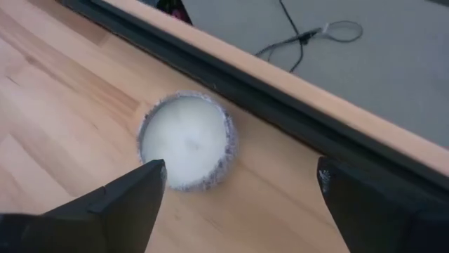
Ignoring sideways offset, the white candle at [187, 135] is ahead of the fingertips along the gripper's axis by 3.5 centimeters.
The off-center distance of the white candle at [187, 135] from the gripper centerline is 3.2 centimeters to the left.
